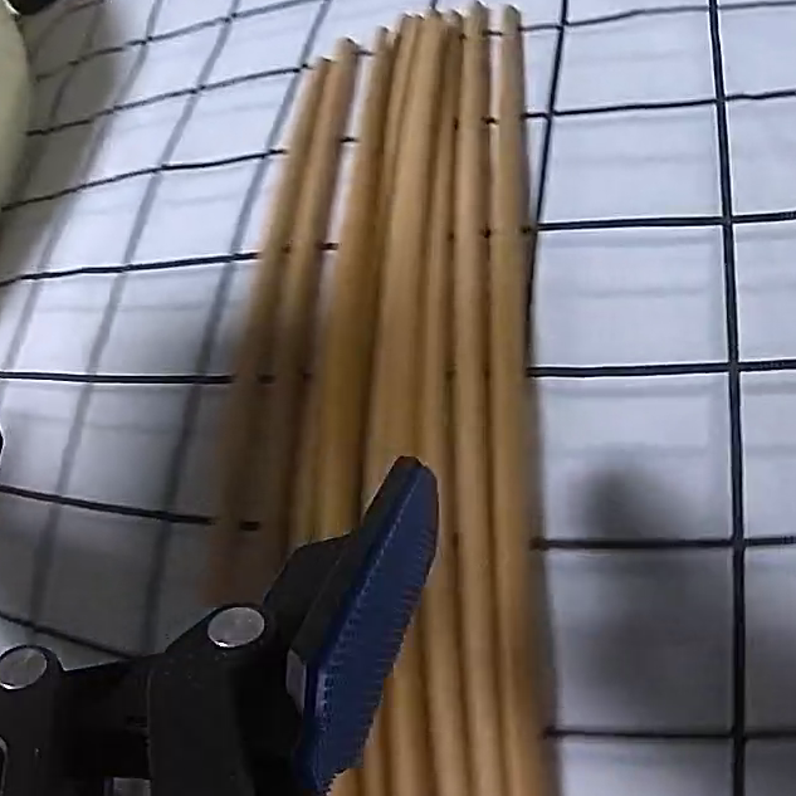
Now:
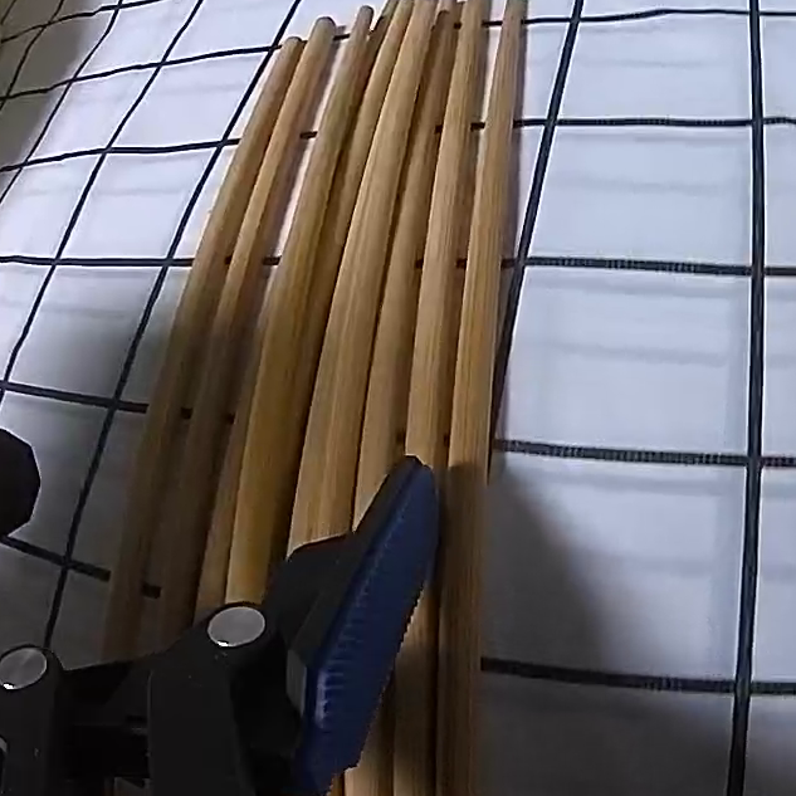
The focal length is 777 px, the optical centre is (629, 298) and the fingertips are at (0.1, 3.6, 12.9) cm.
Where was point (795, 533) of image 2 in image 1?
[774, 420]
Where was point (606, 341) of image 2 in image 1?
[612, 284]
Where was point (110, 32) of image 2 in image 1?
[142, 63]
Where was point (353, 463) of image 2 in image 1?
[417, 401]
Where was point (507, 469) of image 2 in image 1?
[540, 391]
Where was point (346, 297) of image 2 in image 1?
[396, 269]
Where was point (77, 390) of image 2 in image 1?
[162, 373]
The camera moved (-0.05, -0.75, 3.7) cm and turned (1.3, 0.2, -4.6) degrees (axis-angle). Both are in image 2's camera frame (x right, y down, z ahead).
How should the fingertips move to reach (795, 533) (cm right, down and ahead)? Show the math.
In image 1: (774, 420)
Lens distortion: too large to triangulate
Depth by eye ≈ 12.3 cm
Right of the camera ≈ 2.8 cm
Down from the camera ≈ 3.9 cm
Offset = (right, down, depth) - fingertips = (2.8, 3.9, 12.3) - (0.1, 3.6, 12.9) = (2.7, 0.3, -0.6) cm
Is that point where the fingertips would close? maybe
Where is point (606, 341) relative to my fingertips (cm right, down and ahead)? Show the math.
In image 1: (612, 284)
Lens distortion: small
Without the rotation = (612, 284) rotated by (-1.3, -0.2, 4.6) degrees = (610, 300)
Shift in y = 300 - 341 = -41 px
Pixels from centre = 300 - 298 = 2 px
Depth = (focal length × move down - pixels from centre × move ahead) / shift = (777 × (-0.75) - 2 × 3.7) / (-41) = (-582.75 - 7.4) / (-41) = -590.15 / (-41) = 14.4 cm
Right of the camera = (x - centre x) × depth / focal length = (606 - 629) × 14.4 / 777 = -0.4 cm
Down from the camera = (y - centre y) × depth / focal length = (341 - 298) × 14.4 / 777 = 0.8 cm
Offset = (right, down, depth) - fingertips = (-0.4, 0.8, 14.4) - (0.1, 3.6, 12.9) = (-0.5, -2.8, 1.5) cm
Is that point where the fingertips would close? no
